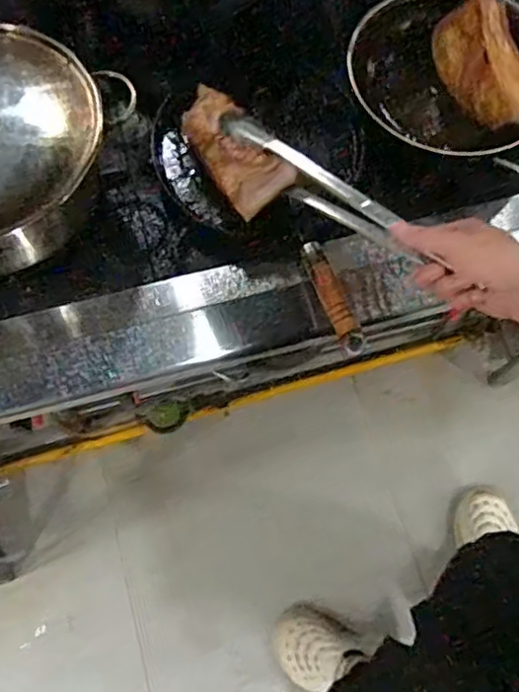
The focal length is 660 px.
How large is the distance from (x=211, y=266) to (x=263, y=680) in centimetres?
112.0

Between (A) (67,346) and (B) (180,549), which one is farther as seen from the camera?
(B) (180,549)

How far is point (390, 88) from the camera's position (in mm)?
818

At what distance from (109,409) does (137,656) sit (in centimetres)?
53.5

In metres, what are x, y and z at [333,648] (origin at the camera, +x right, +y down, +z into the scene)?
(0.143, 0.578, 1.303)

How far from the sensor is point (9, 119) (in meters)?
0.654

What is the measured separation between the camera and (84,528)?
1485mm

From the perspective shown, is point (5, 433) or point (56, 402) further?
point (5, 433)

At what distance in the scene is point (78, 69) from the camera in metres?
0.677

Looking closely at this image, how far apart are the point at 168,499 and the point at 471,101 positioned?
3.670 ft

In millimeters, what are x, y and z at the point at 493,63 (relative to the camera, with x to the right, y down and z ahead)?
(267, -322, 729)

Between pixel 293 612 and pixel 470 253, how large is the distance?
975 millimetres

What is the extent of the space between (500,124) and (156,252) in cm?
42.7

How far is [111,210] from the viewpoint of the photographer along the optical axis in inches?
29.84

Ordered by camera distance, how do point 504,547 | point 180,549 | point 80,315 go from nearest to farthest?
point 504,547 < point 80,315 < point 180,549

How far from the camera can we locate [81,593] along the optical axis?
1473mm

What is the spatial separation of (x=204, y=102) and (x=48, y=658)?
48.68 inches

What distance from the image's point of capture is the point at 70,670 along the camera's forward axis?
4.747 feet

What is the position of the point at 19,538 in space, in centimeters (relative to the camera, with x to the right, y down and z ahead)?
(-50.6, 40.2, 140.8)

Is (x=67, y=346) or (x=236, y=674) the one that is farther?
(x=236, y=674)

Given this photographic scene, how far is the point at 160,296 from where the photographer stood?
29.46 inches

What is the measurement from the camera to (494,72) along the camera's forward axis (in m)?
0.727

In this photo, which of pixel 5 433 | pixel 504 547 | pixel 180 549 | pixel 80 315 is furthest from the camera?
pixel 180 549
